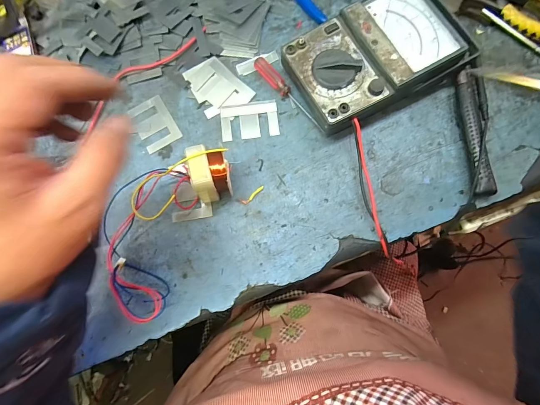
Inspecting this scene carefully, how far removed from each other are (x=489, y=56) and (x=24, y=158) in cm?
46.0

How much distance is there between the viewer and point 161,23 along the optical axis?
39.6cm

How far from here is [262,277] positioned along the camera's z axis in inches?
12.35

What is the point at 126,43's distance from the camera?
1.278 ft

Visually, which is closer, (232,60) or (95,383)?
(232,60)

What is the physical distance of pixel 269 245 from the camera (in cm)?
32.3

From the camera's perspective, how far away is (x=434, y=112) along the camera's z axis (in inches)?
13.81

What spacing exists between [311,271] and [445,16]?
0.309m

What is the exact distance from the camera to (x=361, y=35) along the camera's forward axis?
32.0 centimetres

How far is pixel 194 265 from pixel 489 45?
1.410ft

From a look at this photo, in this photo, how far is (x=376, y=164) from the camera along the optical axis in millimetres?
339

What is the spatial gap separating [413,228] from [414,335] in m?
0.138

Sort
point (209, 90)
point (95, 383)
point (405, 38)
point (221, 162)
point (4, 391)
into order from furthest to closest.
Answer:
point (95, 383)
point (209, 90)
point (405, 38)
point (221, 162)
point (4, 391)

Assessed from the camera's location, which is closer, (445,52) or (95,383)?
(445,52)

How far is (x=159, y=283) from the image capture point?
0.322m

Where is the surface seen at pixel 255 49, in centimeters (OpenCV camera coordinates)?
(-1.7, -18.9, 38.0)

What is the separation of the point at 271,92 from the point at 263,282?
0.221 meters

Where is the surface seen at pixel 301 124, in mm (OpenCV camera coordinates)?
(37, -91, 357)

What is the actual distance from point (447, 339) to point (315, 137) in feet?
3.403

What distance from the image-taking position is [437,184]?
329 mm

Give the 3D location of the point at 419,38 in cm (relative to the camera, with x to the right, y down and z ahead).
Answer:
(15.8, -17.4, 32.3)

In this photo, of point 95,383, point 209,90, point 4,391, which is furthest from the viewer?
point 95,383

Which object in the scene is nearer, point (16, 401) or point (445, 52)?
point (16, 401)
